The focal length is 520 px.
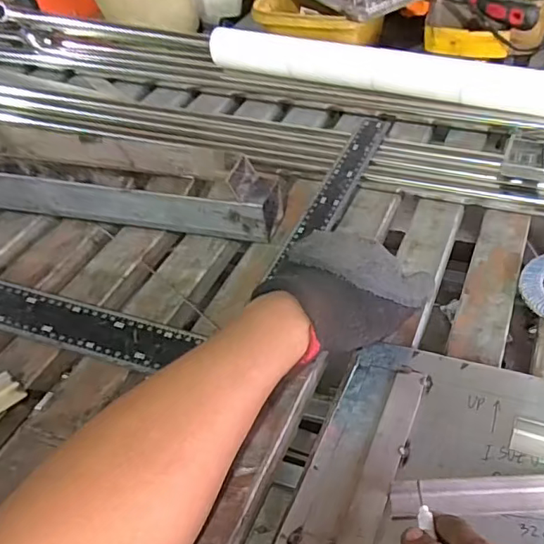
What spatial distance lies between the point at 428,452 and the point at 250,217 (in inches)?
11.86

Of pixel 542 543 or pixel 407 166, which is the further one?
pixel 407 166

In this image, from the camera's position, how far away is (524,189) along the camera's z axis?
55.4 cm

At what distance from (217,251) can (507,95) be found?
413 millimetres

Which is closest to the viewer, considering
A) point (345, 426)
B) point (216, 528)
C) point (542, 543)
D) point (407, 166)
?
point (542, 543)

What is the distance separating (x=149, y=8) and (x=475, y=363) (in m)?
0.768

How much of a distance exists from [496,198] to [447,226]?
69 mm

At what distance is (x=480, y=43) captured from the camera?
2.267 feet

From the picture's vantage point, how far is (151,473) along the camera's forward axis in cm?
31.9

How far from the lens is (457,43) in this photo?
696mm

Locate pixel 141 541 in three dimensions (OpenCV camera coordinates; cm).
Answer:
(-7.3, 16.0, 30.7)

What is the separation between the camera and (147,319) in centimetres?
51.8

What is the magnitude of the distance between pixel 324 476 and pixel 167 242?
0.343 meters

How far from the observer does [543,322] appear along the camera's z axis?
0.430 m

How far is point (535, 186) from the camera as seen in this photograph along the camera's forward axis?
21.59 inches

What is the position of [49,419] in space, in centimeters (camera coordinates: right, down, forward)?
(-17.0, 12.3, 45.0)

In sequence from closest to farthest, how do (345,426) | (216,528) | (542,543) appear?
(542,543) → (216,528) → (345,426)

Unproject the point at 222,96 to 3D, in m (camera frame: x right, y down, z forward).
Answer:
(-0.057, -0.244, 0.839)

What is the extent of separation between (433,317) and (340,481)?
220 millimetres

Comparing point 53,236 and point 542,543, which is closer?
point 542,543

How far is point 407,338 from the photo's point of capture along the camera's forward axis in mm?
445

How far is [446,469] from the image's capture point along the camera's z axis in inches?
13.62
